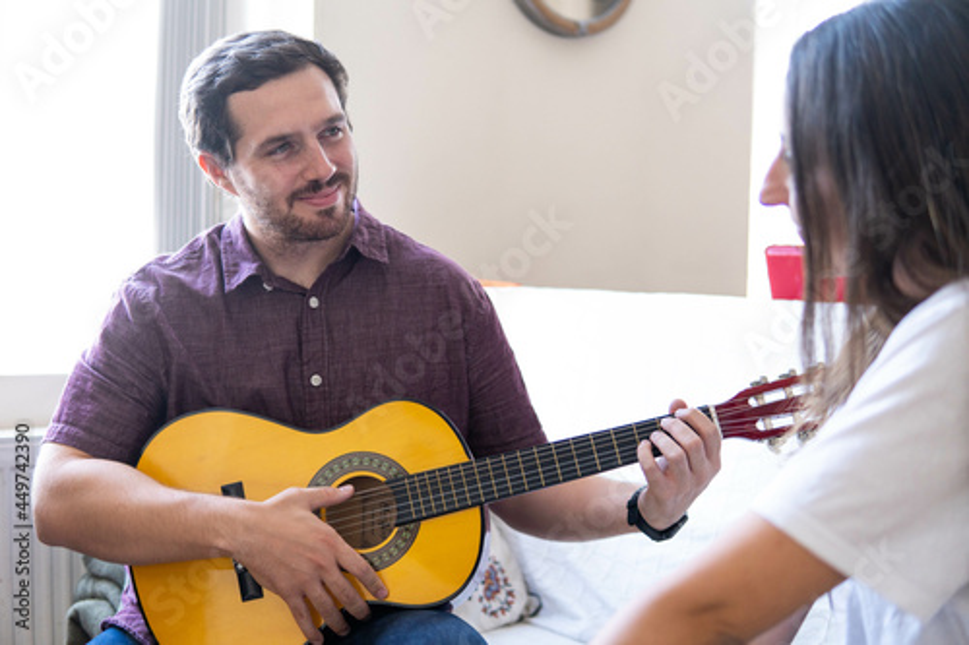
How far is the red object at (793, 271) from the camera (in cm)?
177.7
